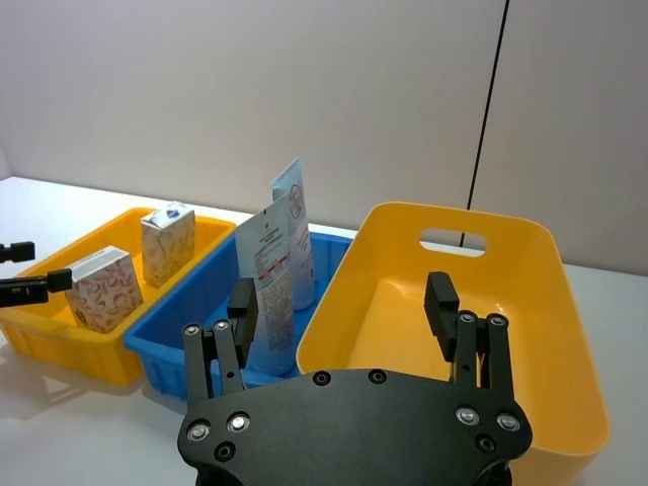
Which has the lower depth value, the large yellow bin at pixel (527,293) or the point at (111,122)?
large yellow bin at pixel (527,293)
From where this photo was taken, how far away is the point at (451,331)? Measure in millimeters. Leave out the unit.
155
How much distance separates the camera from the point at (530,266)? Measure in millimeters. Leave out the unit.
458
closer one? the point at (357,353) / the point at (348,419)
point at (348,419)
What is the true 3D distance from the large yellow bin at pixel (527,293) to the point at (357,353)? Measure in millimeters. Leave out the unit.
210
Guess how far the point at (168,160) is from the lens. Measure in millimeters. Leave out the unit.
735
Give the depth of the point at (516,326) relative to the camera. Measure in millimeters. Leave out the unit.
465
